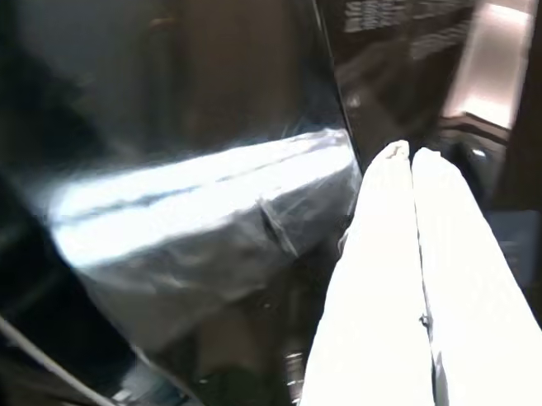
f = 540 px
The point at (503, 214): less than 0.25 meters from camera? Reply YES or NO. NO
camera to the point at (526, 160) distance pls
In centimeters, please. It's roughly 51.4 centimeters from the lens.
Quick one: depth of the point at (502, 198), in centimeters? About 52.9 centimeters from the camera.
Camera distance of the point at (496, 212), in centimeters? 53.5 centimeters, roughly.
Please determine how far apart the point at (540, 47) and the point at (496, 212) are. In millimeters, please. approx 171 millimeters
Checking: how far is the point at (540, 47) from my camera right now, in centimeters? Approximately 46.8 centimeters.
